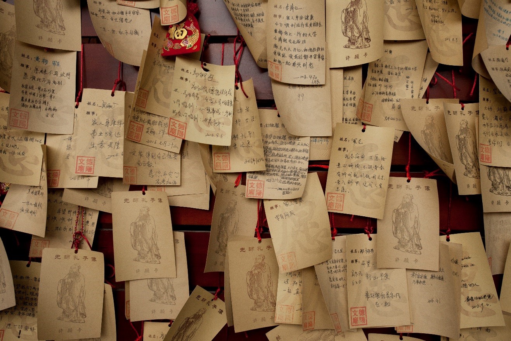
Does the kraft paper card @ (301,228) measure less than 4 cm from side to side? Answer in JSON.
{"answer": false}
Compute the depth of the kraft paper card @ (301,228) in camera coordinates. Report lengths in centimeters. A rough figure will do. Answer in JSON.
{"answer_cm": 62}
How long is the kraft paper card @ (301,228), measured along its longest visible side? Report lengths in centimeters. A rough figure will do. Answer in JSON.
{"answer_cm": 13}
